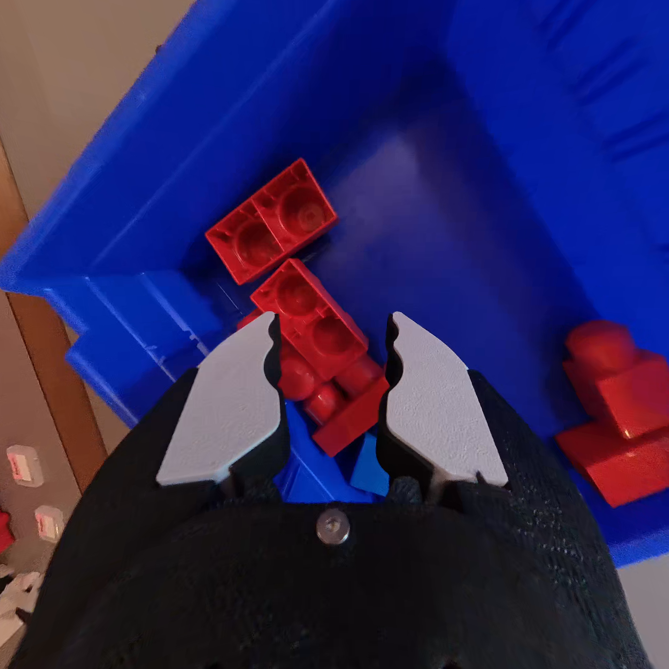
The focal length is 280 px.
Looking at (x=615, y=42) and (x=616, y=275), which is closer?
(x=615, y=42)

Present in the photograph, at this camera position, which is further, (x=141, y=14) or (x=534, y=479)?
(x=141, y=14)

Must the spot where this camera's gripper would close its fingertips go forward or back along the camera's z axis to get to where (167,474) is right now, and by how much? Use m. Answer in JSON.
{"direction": "back", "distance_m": 0.083}

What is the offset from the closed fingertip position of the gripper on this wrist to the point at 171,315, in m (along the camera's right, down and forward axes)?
(-0.086, -0.001, 0.004)

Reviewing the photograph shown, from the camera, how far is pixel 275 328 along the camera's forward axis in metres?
0.118

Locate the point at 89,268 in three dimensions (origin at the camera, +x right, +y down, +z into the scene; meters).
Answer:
(-0.105, -0.028, 0.120)

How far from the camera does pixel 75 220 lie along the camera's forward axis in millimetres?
96

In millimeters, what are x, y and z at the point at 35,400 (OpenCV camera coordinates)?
(-225, 50, 211)

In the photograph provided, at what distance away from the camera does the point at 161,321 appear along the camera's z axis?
0.142 meters

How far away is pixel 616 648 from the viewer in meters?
0.040

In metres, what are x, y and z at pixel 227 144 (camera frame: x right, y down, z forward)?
(-0.042, -0.074, 0.109)

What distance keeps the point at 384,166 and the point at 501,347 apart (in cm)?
13.1

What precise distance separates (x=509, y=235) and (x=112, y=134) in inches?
7.23

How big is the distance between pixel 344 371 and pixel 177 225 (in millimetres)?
115

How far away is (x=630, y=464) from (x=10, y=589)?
521 millimetres

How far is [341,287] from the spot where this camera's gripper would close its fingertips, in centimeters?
4.5

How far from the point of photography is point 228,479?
62 millimetres

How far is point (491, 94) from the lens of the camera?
13.3 cm

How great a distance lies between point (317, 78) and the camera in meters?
0.109

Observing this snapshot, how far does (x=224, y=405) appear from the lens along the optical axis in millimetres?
78

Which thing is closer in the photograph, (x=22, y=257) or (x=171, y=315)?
(x=22, y=257)

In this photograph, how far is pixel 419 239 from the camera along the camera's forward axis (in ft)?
0.554

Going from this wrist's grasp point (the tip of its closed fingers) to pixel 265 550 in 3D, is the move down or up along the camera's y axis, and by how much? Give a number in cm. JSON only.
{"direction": "down", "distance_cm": 4.5}

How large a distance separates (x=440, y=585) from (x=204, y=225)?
16.5 centimetres

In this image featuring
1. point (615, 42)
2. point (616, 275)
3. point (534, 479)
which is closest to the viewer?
point (534, 479)

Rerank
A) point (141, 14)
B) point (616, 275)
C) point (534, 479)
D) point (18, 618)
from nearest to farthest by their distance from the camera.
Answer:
point (534, 479), point (616, 275), point (141, 14), point (18, 618)

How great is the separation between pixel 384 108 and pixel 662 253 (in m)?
0.145
